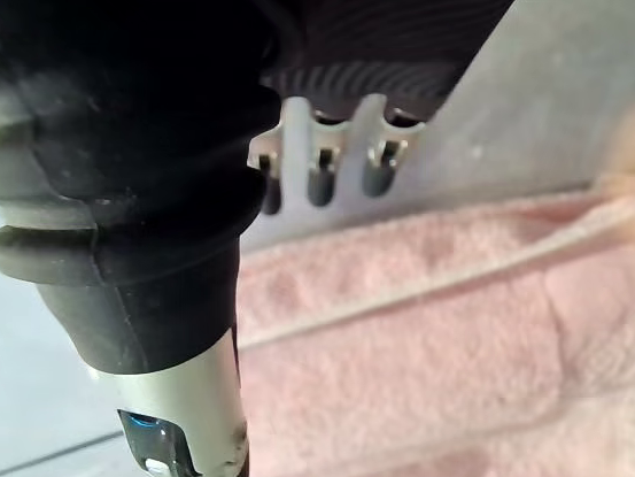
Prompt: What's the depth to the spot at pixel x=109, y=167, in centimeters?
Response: 4.7 cm

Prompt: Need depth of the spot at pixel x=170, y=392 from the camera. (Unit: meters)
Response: 0.072 m

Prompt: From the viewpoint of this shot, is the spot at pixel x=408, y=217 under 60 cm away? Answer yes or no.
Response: yes

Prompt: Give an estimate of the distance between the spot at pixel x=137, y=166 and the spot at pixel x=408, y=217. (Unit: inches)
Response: 8.5 in

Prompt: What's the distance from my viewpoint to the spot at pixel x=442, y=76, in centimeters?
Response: 9.2 cm

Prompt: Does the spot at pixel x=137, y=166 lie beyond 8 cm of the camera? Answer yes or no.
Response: no

